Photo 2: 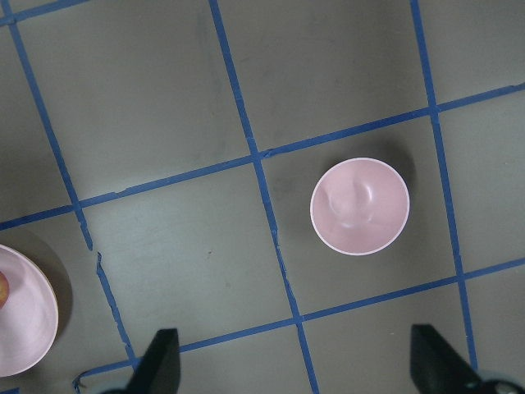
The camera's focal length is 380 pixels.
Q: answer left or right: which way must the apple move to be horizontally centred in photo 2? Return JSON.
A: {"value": "right"}
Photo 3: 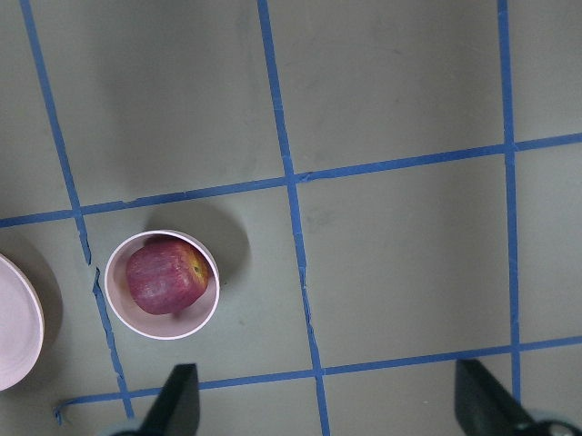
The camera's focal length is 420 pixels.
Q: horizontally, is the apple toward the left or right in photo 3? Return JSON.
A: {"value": "left"}
